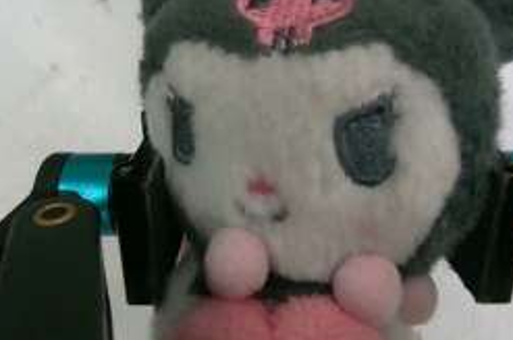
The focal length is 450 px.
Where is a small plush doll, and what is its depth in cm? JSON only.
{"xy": [339, 17], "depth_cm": 5.2}
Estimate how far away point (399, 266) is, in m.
0.055
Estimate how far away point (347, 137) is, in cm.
4.9
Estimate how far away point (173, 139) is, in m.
0.059
